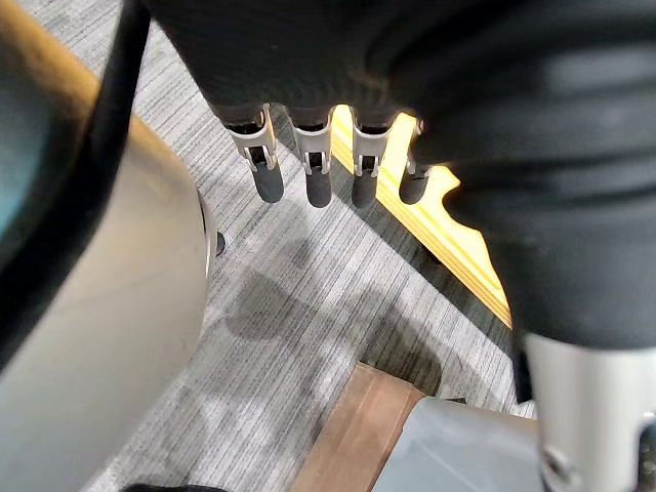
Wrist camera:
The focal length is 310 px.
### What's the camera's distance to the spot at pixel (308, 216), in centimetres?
62.4 centimetres.

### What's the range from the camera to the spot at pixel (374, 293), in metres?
0.677 metres.

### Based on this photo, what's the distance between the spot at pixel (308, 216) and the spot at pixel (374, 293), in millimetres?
220 millimetres.

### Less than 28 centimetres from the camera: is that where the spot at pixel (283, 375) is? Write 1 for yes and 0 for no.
0

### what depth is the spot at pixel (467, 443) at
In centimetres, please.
39.9 centimetres.

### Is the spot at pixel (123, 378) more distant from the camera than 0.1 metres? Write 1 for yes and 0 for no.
0

